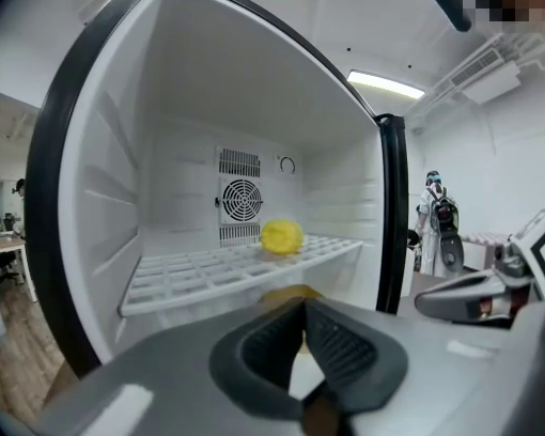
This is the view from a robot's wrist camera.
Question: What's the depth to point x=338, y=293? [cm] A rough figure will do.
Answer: about 34 cm

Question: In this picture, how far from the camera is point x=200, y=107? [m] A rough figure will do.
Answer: about 0.22 m

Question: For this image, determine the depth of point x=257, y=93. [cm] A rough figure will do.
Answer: about 20 cm

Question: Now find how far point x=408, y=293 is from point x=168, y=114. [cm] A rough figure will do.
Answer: about 62 cm

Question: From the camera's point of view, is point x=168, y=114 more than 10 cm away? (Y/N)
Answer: Y

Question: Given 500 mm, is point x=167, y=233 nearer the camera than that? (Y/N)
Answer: Y

